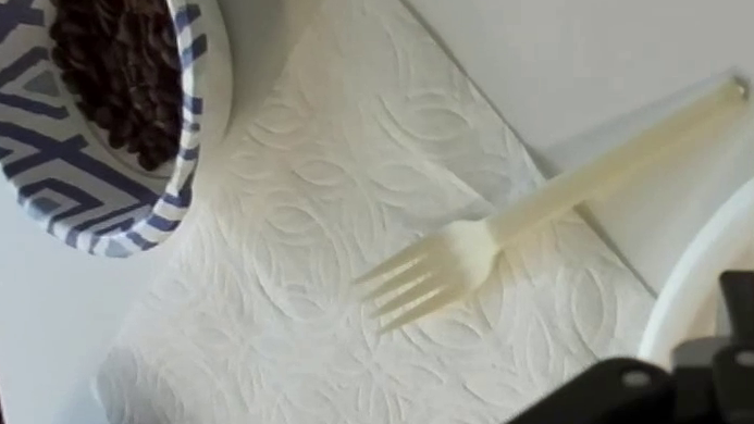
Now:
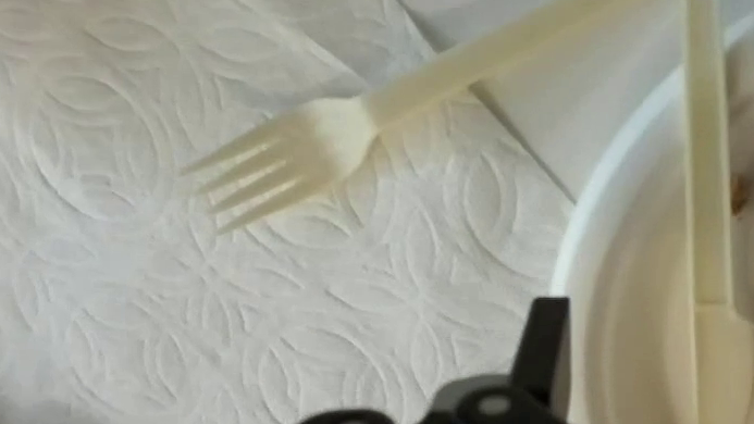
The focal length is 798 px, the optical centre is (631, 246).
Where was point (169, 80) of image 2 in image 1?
[349, 208]
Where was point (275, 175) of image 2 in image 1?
[424, 285]
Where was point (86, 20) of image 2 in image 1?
[293, 162]
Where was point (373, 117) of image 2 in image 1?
[497, 235]
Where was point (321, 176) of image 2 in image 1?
[458, 286]
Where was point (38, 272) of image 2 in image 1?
[254, 363]
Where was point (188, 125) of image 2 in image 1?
[362, 244]
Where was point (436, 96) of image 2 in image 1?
[548, 215]
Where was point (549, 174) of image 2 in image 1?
[643, 284]
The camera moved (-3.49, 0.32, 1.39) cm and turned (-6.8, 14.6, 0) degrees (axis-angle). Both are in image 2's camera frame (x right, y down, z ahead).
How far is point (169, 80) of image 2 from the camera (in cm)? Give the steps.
In image 1: (349, 208)
Lens distortion: small
Without the rotation = (349, 208) rotated by (6.8, -14.6, 0) degrees = (85, 99)
Disparity in x = 85 - 169 = -84 px
Pixels from centre = 85 - 631 = -546 px
Depth = (focal length * move right - pixels from centre * move ahead) / disparity = (798 * (-3.49) - (-546) * 1.39) / (-84) = (-2785.02 - (-758.94)) / (-84) = -2026.08 / (-84) = 24.1 cm
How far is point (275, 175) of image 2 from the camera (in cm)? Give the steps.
In image 1: (424, 285)
Lens distortion: small
Without the rotation = (424, 285) rotated by (6.8, -14.6, 0) degrees = (185, 189)
Disparity in x = 185 - 275 = -90 px
Pixels from centre = 185 - 631 = -446 px
Depth = (focal length * move right - pixels from centre * move ahead) / disparity = (798 * (-3.49) - (-446) * 1.39) / (-90) = (-2785.02 - (-619.94)) / (-90) = -2165.08 / (-90) = 24.1 cm
